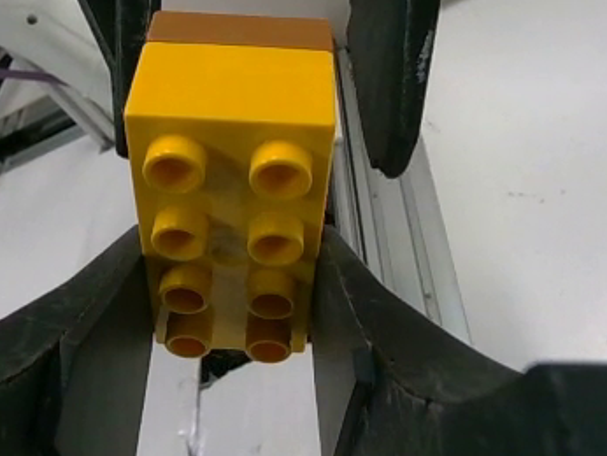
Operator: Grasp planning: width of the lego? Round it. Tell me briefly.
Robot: The breadth of the lego is about 0.03 m.
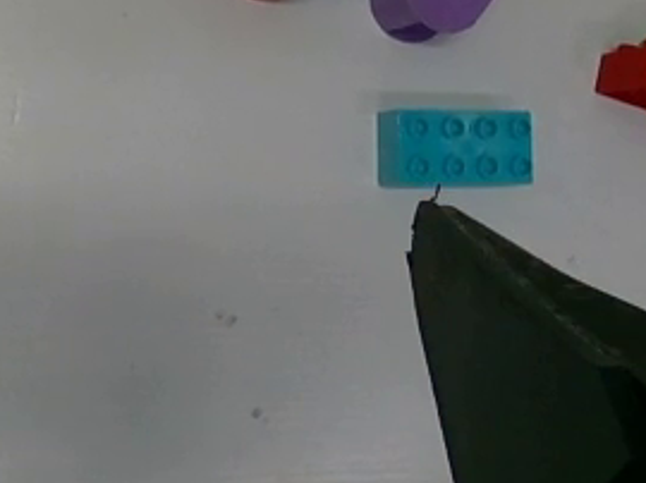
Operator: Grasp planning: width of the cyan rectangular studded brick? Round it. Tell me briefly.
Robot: The breadth of the cyan rectangular studded brick is about 0.03 m.
